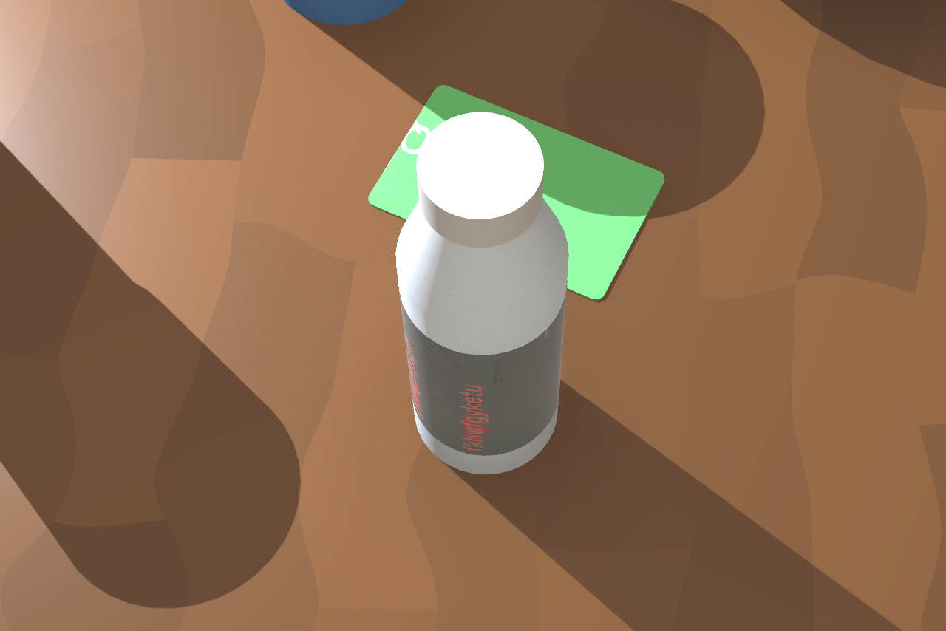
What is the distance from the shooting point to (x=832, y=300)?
1.683 feet

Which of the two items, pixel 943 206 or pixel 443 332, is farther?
pixel 943 206

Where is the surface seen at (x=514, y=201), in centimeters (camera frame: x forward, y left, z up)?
(37.1, -0.9, 2.6)

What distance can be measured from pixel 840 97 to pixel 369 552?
22.6cm

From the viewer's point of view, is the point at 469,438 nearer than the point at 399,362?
Yes

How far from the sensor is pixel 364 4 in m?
0.556

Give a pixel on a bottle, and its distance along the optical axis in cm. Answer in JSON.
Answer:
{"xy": [482, 295], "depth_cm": 39.4}

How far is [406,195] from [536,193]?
165 mm

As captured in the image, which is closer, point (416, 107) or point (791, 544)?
point (791, 544)

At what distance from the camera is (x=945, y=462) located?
1.596ft

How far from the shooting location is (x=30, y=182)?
0.539 metres

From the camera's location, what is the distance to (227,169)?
54.0 cm

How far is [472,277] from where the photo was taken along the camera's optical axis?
0.390 m

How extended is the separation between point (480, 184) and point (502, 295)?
0.112 ft

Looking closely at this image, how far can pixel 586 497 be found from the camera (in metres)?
0.483

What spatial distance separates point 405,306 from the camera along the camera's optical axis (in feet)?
1.374

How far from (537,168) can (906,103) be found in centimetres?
22.2

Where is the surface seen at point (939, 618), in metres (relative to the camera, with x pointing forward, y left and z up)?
(0.464, -0.135, -0.088)
